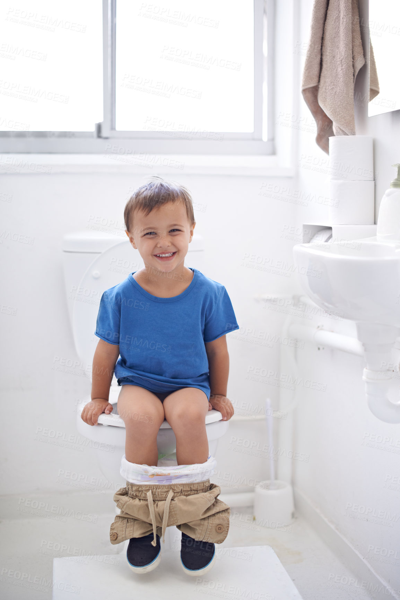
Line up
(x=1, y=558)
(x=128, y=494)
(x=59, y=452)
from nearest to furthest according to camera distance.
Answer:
(x=128, y=494)
(x=1, y=558)
(x=59, y=452)

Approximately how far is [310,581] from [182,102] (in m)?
1.44

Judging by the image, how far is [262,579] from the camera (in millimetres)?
995

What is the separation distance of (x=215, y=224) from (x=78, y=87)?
0.62 meters

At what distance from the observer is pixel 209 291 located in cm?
113

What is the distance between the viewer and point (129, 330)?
1088 mm

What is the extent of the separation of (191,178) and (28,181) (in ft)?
1.55

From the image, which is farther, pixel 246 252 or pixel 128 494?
pixel 246 252

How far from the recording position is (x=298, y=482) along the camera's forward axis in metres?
1.62

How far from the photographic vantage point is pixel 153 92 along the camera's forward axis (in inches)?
65.5

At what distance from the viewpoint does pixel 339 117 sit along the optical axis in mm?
1130

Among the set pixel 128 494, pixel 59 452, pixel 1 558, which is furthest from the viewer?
pixel 59 452

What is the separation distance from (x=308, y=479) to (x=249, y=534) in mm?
243

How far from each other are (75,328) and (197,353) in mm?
443

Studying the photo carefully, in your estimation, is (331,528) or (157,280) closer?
(157,280)

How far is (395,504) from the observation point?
1109mm

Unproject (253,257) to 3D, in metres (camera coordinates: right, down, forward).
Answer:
(0.17, -0.13, 1.60)

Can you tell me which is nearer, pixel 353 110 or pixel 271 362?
pixel 353 110

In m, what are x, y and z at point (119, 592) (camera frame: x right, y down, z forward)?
(-0.15, 0.54, 0.94)

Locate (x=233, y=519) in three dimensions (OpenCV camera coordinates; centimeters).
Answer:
(10, 66, 155)

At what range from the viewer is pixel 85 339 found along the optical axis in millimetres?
1376

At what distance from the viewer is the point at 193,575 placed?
0.96 m

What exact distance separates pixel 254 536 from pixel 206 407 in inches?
24.9
